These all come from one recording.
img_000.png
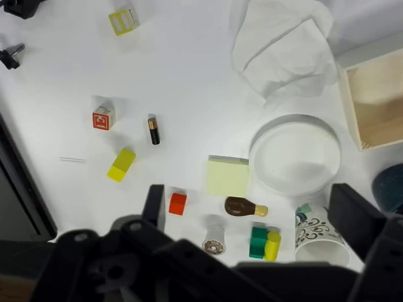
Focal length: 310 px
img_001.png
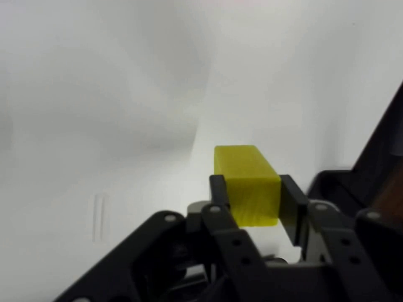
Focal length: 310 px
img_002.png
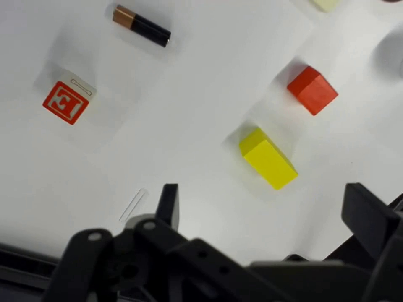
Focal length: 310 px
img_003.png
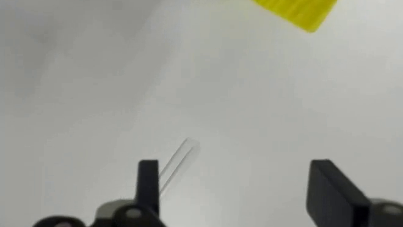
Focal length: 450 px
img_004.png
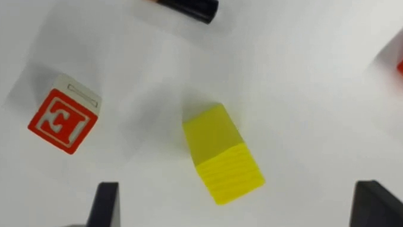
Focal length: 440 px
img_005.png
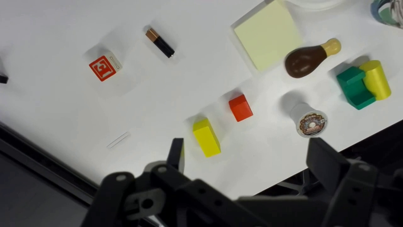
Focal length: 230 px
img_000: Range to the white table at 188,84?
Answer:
Approx. 19.5in.
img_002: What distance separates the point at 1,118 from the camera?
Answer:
Approx. 11.6in.
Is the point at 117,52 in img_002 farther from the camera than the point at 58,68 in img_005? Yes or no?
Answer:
No.
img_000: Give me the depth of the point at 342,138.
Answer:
Approx. 20.3in.
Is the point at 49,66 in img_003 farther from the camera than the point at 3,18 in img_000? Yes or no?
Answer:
No.
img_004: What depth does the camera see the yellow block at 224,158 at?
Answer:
Approx. 8.4in.
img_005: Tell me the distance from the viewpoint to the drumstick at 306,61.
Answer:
Approx. 13.8in.
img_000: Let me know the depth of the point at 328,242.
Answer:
Approx. 21.6in.
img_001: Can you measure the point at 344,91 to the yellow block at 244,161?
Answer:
Approx. 6.1in.
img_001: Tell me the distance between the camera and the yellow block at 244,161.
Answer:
Approx. 6.9in.
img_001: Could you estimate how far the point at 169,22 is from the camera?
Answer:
Approx. 7.4in.
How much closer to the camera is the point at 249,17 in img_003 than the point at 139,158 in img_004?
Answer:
2.0in.
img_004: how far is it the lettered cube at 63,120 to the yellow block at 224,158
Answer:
Approx. 3.4in.
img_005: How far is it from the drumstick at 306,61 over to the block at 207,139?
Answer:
Approx. 7.8in.
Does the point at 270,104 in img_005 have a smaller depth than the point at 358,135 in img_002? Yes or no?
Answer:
No.
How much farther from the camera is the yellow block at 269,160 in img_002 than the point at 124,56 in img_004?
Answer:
2.4in.
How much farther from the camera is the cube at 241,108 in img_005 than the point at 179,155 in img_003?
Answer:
4.3in.
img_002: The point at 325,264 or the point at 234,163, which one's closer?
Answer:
The point at 325,264.
